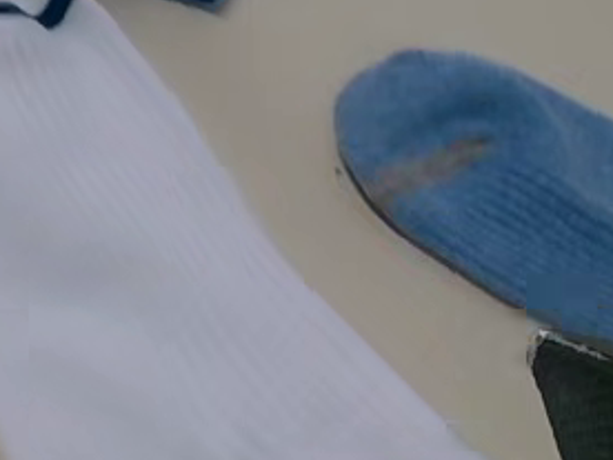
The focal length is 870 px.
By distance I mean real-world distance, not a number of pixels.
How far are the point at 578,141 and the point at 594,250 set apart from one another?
1.45 inches

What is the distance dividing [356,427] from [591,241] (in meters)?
0.079

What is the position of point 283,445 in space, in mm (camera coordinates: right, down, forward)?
(-5, 45, 180)

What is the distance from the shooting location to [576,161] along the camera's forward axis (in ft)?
0.782

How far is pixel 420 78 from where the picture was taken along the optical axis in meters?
0.236

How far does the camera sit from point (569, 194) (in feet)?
0.738

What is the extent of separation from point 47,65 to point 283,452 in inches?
4.79

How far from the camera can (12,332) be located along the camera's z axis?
178 millimetres

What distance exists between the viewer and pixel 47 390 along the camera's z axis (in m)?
0.172

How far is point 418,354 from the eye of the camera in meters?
0.206

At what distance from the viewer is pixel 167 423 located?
0.176m

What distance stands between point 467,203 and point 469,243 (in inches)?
0.52

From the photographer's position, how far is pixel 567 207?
22.4 cm

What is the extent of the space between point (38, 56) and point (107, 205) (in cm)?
5.3

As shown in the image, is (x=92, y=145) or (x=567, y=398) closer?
(x=567, y=398)

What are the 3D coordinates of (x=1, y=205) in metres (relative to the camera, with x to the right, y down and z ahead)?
(-0.072, -0.006, 0.198)

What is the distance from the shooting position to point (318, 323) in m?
0.203

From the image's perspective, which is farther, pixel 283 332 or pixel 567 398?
pixel 283 332

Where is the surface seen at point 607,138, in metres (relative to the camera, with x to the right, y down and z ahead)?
(0.079, -0.024, 0.248)
